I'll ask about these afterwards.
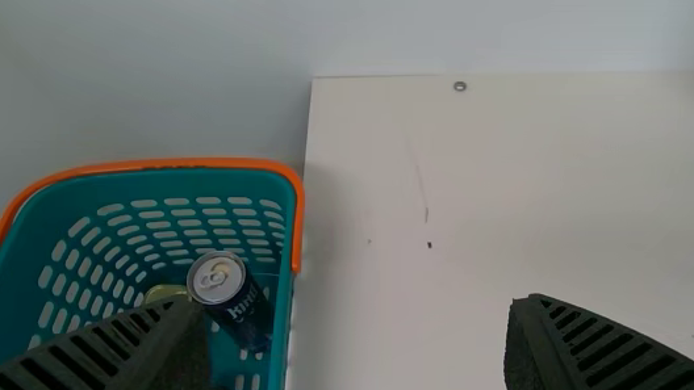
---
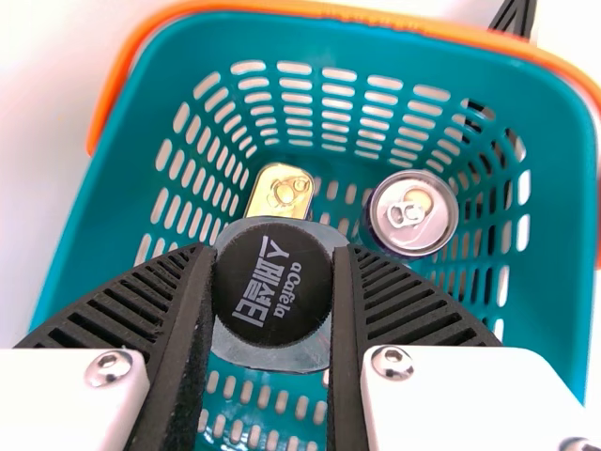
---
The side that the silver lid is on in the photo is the right.
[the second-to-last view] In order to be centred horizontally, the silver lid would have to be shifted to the right.
